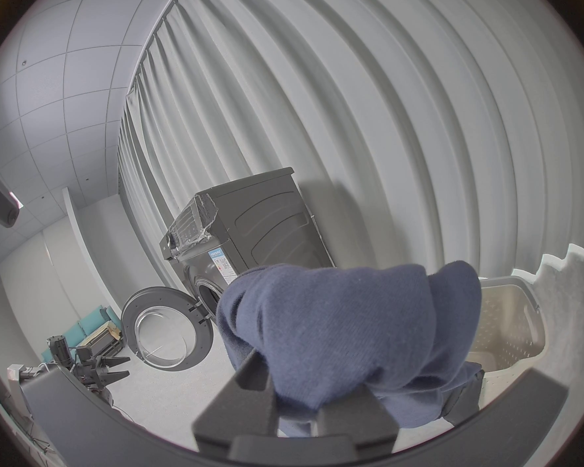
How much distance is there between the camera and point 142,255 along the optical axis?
3232 mm

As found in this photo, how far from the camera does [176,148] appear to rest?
116.5 centimetres

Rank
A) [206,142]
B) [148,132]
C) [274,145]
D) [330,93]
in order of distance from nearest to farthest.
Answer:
1. [330,93]
2. [274,145]
3. [206,142]
4. [148,132]

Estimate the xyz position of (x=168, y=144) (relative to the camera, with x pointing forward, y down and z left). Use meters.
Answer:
(1.160, -0.761, 1.045)

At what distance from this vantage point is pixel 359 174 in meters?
0.647

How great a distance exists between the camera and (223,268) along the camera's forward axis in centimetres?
38.8

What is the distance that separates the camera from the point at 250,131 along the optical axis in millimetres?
803

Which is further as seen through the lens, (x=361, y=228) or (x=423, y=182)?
(x=361, y=228)

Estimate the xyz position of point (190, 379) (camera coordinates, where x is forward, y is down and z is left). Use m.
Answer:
(0.811, 0.978, 0.677)

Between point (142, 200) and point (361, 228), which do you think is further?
point (142, 200)

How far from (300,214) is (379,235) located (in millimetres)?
379

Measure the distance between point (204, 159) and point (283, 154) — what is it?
62.0cm

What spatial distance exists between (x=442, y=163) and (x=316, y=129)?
518 millimetres

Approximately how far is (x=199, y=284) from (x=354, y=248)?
2.360ft

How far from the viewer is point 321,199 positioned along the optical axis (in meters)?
0.783

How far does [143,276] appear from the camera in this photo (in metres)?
3.125

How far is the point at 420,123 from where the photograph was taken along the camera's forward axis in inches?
18.41

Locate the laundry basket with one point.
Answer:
(511, 325)
